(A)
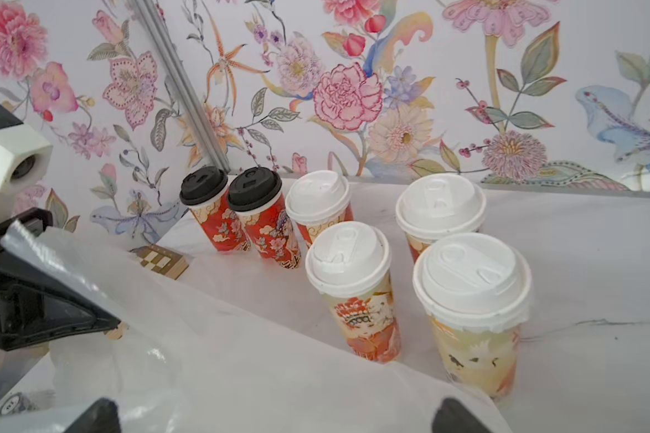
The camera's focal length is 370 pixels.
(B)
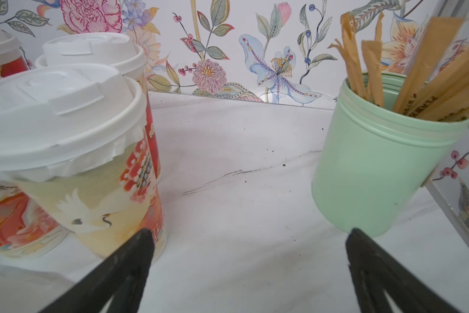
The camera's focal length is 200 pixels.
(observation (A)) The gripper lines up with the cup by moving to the right.
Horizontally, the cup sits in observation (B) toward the left.
